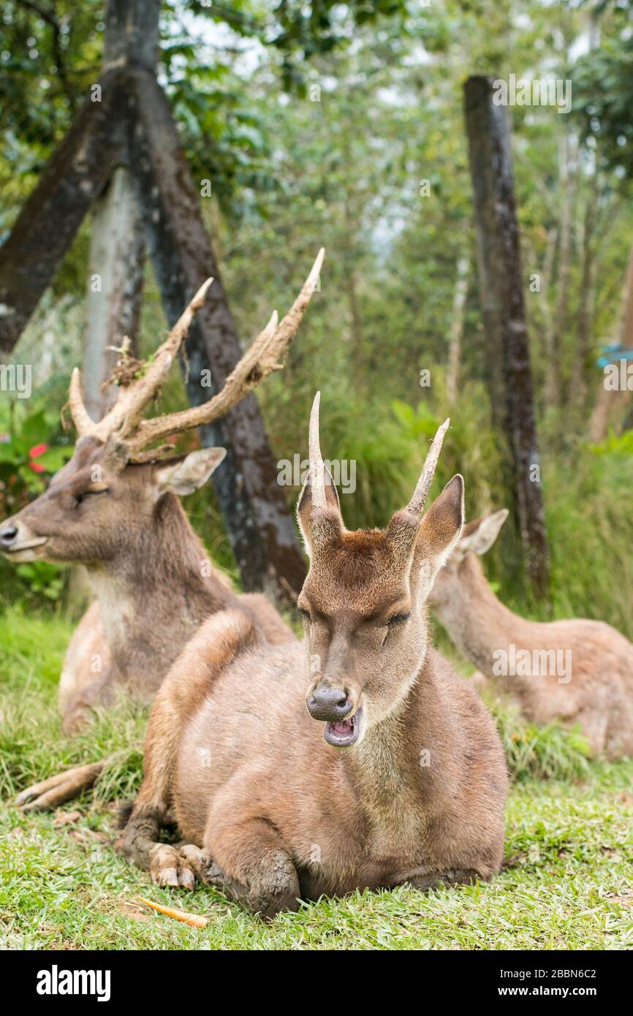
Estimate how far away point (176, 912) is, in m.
4.430
